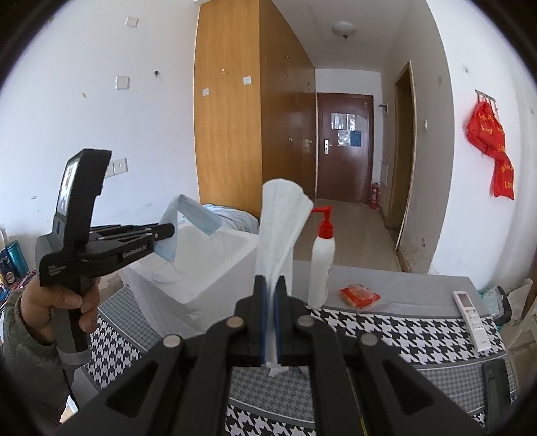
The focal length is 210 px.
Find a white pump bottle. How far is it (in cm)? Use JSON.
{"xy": [321, 262], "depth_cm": 34.1}
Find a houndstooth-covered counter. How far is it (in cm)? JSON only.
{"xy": [386, 329], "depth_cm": 30.6}
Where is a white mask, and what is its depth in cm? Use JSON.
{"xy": [280, 221], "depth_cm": 12.0}
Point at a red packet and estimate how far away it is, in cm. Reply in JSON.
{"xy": [359, 294], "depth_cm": 37.5}
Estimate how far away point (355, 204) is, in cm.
349.2
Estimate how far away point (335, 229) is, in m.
2.54
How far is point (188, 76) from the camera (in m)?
1.21
